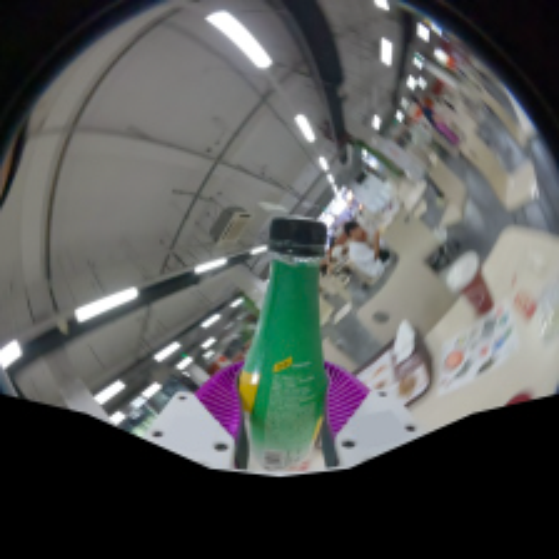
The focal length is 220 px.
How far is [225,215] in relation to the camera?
4.313m

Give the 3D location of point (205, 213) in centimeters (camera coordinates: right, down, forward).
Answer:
(-166.2, -143.7, 449.1)

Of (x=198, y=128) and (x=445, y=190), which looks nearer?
(x=445, y=190)

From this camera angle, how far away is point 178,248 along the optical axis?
4.499m

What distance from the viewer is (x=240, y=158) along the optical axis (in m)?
3.999

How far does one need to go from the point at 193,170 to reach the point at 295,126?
275.4cm

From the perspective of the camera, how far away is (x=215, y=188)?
4.167m

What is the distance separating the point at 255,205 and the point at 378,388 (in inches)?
231.68

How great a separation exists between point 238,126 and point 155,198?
6.541 feet

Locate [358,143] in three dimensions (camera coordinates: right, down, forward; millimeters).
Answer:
(2386, -4166, 5485)

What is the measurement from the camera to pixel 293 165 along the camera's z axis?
5.693 metres

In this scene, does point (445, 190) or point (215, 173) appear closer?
point (445, 190)

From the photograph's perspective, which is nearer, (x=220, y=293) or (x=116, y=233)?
(x=116, y=233)

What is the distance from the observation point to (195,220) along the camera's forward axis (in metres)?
4.392

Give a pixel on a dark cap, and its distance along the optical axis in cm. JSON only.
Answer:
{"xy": [298, 235], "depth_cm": 9.4}

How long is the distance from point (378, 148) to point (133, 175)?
621.0 centimetres

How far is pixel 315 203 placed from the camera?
7.438m

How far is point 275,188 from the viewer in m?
5.972
